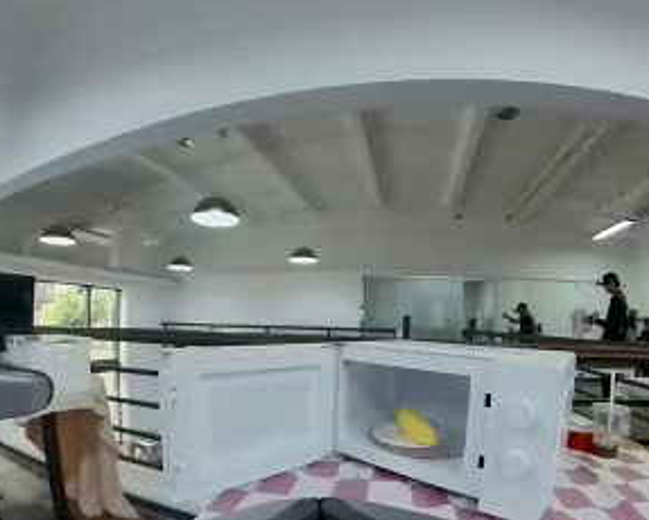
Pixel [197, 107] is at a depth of 6 ft.
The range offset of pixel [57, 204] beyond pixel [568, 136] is 3 ft.
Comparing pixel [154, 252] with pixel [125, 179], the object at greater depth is pixel [154, 252].
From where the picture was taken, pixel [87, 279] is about 17 ft away.
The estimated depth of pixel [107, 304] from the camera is 18 ft.
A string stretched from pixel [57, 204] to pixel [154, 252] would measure 6 ft.
